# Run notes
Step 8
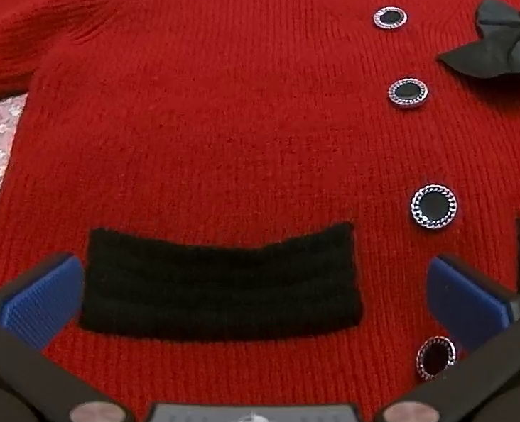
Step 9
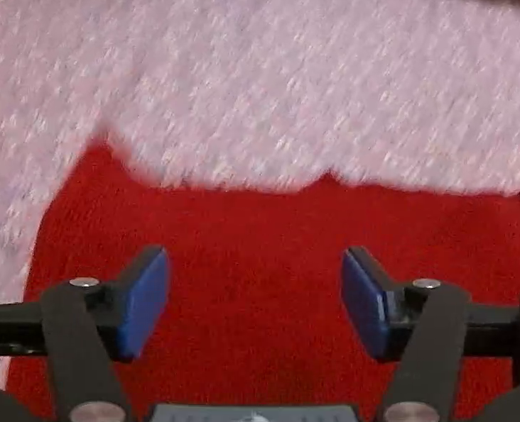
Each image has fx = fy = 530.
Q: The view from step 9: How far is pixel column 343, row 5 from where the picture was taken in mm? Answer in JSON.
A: {"value_mm": 480}
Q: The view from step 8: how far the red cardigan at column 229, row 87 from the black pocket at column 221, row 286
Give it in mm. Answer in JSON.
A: {"value_mm": 115}
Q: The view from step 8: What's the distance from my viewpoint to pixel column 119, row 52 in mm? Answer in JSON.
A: {"value_mm": 301}
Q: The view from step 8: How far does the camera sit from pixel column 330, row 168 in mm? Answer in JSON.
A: {"value_mm": 254}
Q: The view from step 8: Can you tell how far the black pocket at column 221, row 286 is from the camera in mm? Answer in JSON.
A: {"value_mm": 227}
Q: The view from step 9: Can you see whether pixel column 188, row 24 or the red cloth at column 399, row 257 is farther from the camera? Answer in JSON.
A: {"value": "pixel column 188, row 24"}
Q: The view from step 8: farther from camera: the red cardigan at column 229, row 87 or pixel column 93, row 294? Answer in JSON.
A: {"value": "red cardigan at column 229, row 87"}
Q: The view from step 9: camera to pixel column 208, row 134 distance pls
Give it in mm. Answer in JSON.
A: {"value_mm": 339}
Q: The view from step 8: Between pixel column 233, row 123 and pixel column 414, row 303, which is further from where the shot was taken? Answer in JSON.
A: {"value": "pixel column 233, row 123"}
